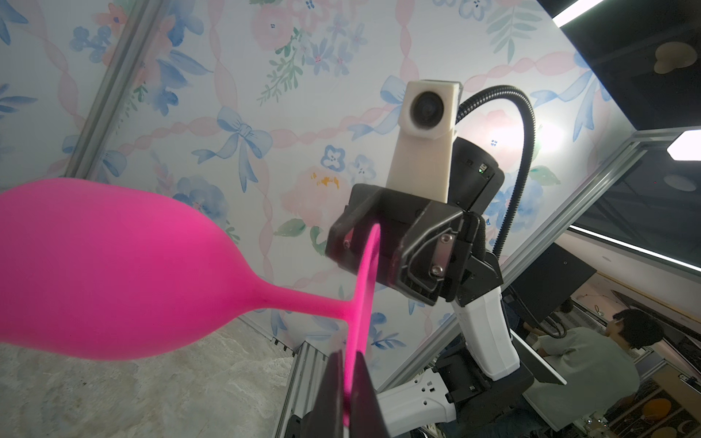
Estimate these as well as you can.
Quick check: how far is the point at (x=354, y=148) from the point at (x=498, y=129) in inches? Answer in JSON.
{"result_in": 13.1}

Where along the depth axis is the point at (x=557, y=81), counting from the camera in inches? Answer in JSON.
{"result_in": 20.9}

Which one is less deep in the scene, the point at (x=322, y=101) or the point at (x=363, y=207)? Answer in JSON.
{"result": "point at (x=363, y=207)"}

